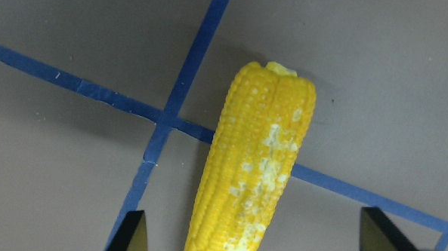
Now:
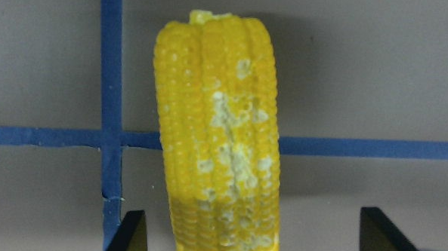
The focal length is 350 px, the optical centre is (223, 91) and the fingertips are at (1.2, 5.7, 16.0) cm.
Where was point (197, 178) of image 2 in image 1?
[238, 173]
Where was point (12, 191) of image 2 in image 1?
[76, 131]
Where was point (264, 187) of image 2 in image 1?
[275, 192]
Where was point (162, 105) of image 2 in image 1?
[230, 116]
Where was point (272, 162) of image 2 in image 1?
[286, 178]
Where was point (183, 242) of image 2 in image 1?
[206, 211]
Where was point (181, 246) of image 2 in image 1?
[203, 213]
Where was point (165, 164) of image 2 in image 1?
[212, 154]
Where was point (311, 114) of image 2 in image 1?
[310, 150]
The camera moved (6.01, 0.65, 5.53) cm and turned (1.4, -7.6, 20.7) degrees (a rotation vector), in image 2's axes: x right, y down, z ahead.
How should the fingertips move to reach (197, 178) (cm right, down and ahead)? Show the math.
In image 1: (238, 173)
Lens distortion: small
Without the rotation = (238, 173) rotated by (-1.4, 7.6, -20.7) degrees = (315, 164)
Disparity in x = 315 - 197 = 118 px
Pixels from centre = 315 - 223 = 92 px
Depth = (focal length * move right - pixels from centre * move ahead) / disparity = (350 * 6.01 - 92 * 5.53) / 118 = (2103.5 - 508.76) / 118 = 1594.74 / 118 = 13.5 cm
Right of the camera = (x - centre x) * depth / focal length = (197 - 223) * 13.5 / 350 = -1.0 cm
Down from the camera = (y - centre y) * depth / focal length = (178 - 91) * 13.5 / 350 = 3.4 cm
From the fingertips = (right, down, depth) - fingertips = (-1.0, 3.4, 13.5) - (1.2, 5.7, 16.0) = (-2.2, -2.3, -2.5) cm
Between the fingers? no
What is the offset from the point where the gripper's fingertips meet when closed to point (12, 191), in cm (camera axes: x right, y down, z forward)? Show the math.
In image 1: (76, 131)
Lens distortion: small
Without the rotation = (76, 131) rotated by (-1.4, 7.6, -20.7) degrees = (150, 177)
Disparity in x = 150 - 12 = 138 px
Pixels from centre = 150 - 223 = -73 px
Depth = (focal length * move right - pixels from centre * move ahead) / disparity = (350 * 6.01 - (-73) * 5.53) / 138 = (2103.5 - (-403.69)) / 138 = 2507.19 / 138 = 18.2 cm
Right of the camera = (x - centre x) * depth / focal length = (12 - 223) * 18.2 / 350 = -11.0 cm
Down from the camera = (y - centre y) * depth / focal length = (191 - 91) * 18.2 / 350 = 5.2 cm
From the fingertips = (right, down, depth) - fingertips = (-11.0, 5.2, 18.2) - (1.2, 5.7, 16.0) = (-12.2, -0.5, 2.2) cm
Between the fingers? no
